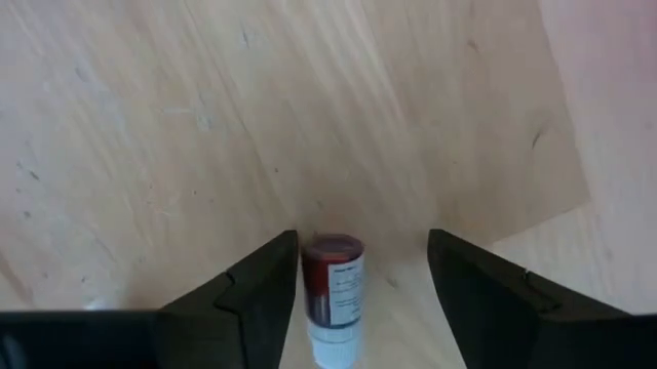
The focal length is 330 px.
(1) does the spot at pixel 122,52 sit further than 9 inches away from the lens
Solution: no
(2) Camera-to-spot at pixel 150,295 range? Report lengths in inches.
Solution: 4.6 inches
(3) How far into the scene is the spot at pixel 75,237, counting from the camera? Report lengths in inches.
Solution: 4.3 inches
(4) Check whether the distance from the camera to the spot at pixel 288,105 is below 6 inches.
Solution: yes
